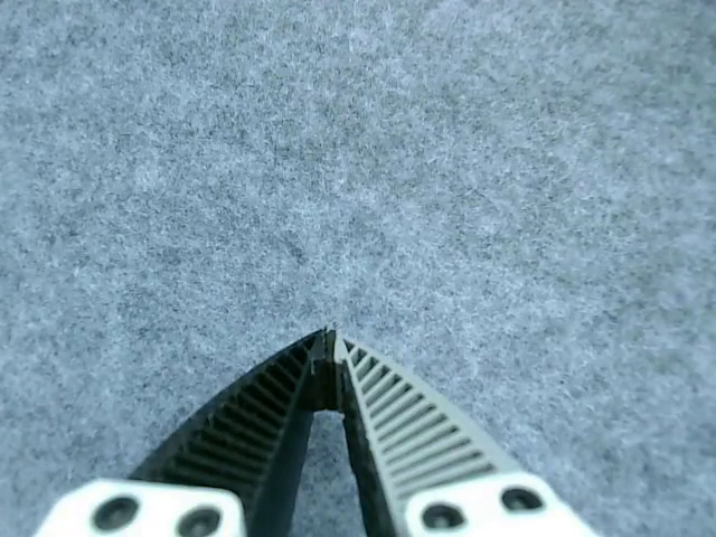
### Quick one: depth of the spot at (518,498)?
Approx. 75 millimetres

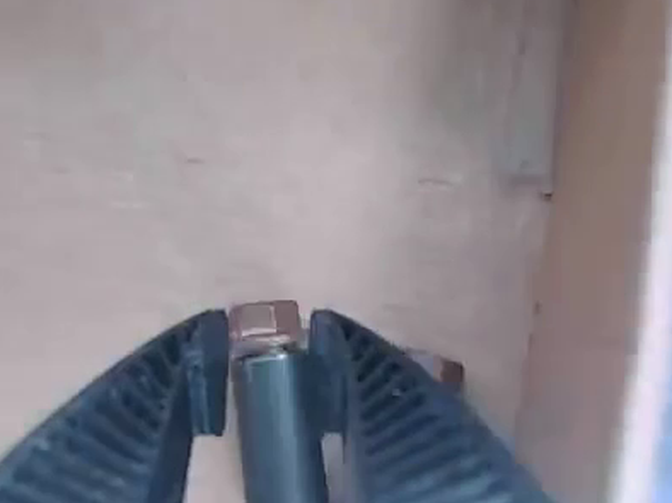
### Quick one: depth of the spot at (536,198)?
Approx. 177 millimetres

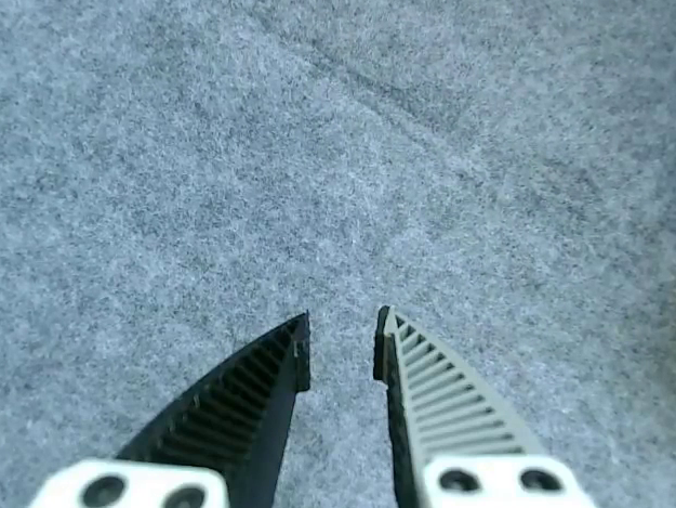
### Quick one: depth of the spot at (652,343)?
Approx. 168 millimetres

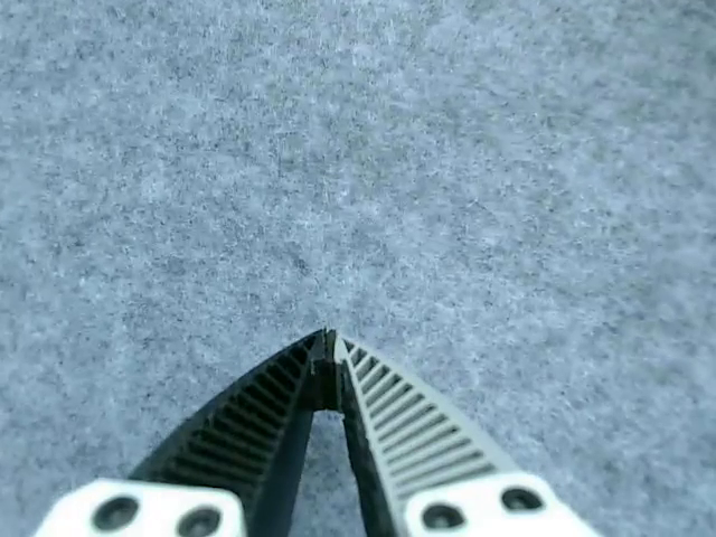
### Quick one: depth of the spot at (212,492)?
Approx. 73 millimetres

